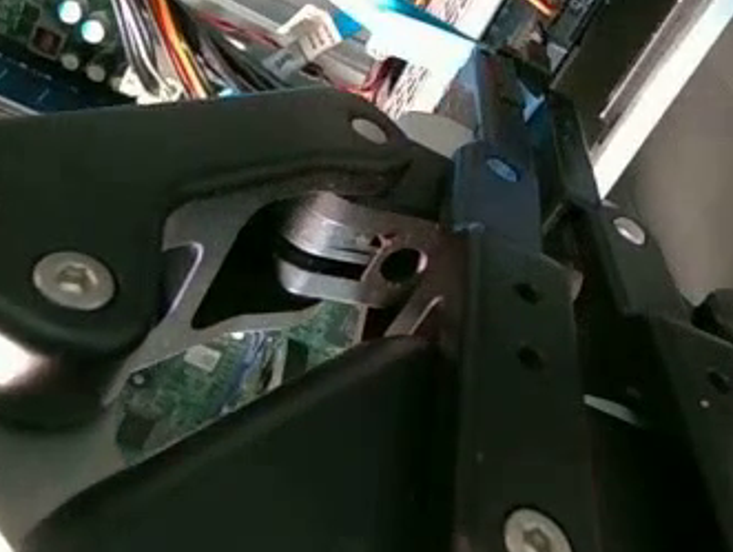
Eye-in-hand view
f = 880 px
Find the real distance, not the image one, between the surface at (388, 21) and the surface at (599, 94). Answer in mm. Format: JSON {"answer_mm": 46}
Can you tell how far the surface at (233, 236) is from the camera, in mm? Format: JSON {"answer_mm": 99}
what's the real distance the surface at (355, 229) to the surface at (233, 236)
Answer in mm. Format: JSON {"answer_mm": 17}
